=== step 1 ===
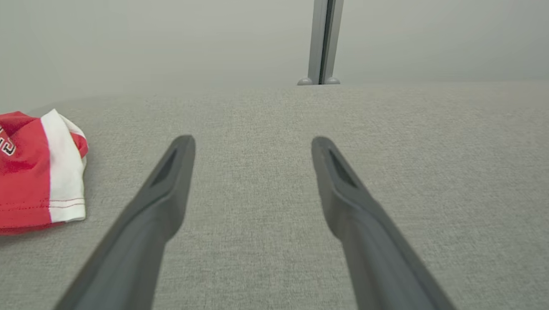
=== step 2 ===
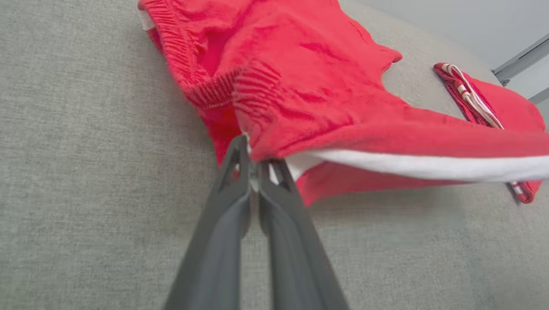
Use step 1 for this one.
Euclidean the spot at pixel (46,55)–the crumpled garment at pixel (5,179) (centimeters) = 61.8
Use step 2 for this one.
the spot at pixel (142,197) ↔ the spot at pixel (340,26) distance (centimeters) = 27.9
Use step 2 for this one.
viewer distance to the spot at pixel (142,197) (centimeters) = 17.3
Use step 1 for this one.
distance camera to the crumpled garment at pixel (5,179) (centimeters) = 23.4
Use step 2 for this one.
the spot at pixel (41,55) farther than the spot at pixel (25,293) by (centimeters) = 4.0
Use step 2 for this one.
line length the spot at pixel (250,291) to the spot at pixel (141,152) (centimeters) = 10.3
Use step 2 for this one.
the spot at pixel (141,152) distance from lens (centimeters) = 18.1
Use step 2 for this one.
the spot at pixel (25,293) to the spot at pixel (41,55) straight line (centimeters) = 13.5
